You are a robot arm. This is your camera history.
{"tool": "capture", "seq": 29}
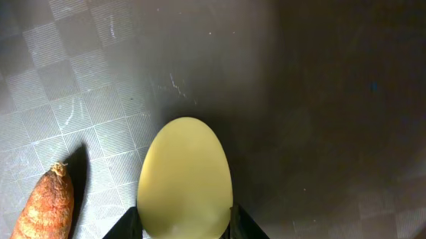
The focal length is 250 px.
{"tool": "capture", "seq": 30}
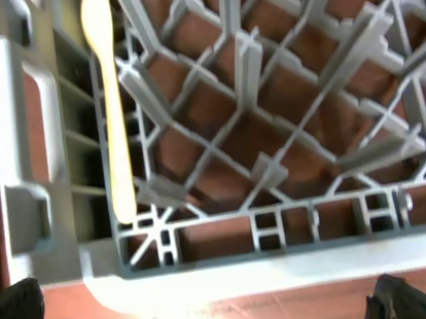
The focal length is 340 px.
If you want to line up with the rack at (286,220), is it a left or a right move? right
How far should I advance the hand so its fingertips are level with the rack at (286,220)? approximately 11.5cm
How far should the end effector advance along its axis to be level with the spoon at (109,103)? approximately 13.9cm
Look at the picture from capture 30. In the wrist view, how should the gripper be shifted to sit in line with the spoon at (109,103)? left: 5.8cm, up: 3.0cm
